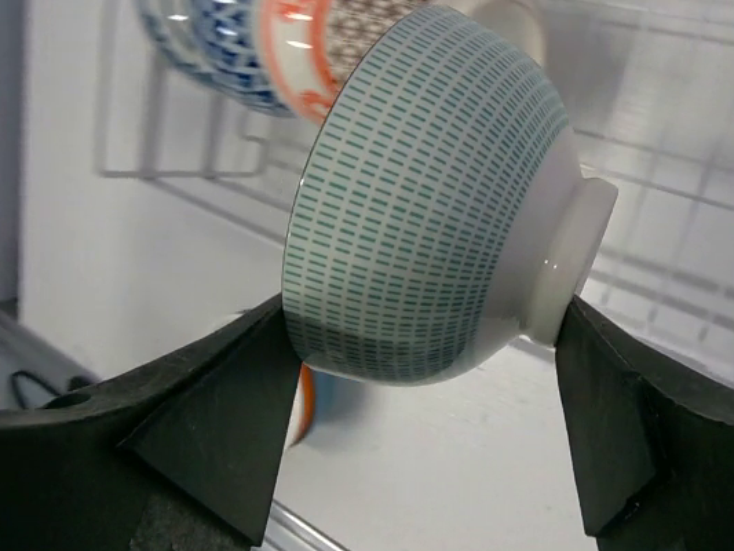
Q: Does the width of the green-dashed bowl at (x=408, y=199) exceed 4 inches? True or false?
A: false
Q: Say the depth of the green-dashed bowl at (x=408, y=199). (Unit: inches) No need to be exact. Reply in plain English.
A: The estimated depth of the green-dashed bowl at (x=408, y=199) from the camera is 4 inches.
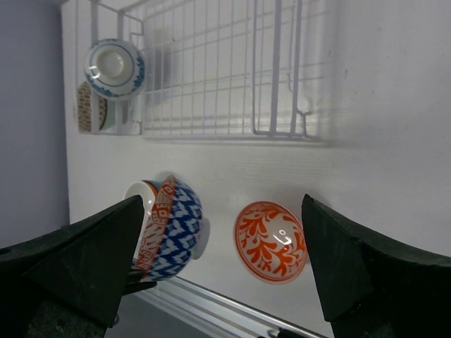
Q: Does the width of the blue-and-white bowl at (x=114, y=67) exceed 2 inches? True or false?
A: true
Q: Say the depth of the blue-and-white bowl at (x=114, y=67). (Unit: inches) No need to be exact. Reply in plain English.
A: The estimated depth of the blue-and-white bowl at (x=114, y=67) from the camera is 19 inches.
